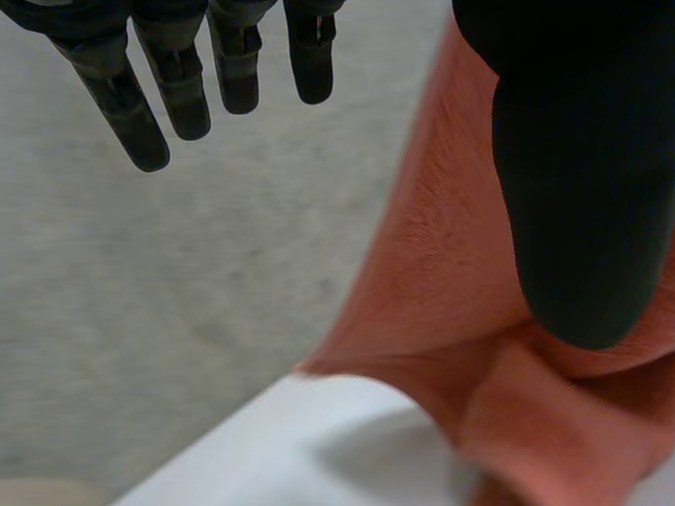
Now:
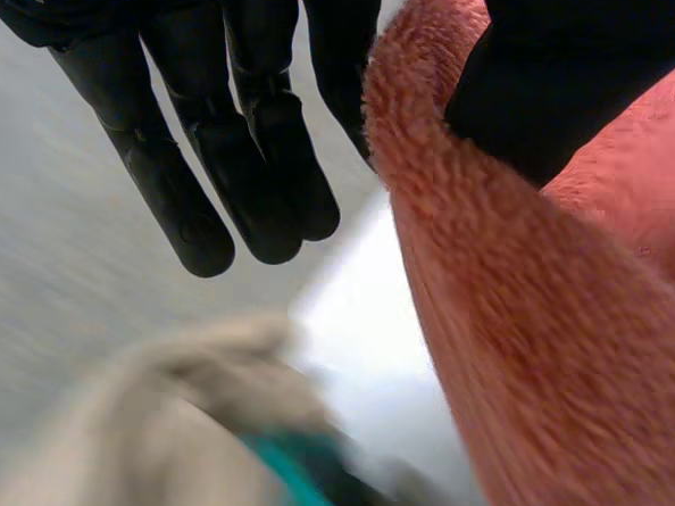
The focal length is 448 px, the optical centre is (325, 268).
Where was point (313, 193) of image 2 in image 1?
moved
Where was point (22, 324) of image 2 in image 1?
out of view
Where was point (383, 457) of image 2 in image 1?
out of view
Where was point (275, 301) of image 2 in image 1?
[117, 436]
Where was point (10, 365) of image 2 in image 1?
out of view
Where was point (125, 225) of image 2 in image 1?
out of view
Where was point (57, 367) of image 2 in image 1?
out of view
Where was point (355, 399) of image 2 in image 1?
out of view
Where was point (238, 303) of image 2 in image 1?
[71, 426]
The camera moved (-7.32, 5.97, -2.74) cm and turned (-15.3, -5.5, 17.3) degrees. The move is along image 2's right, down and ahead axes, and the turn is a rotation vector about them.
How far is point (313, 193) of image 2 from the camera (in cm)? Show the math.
In image 1: it moved, so can't triangulate
Depth by eye ≈ 13.8 cm
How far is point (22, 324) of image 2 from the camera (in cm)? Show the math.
In image 1: out of view, so can't triangulate
Depth by eye ≈ 47.0 cm
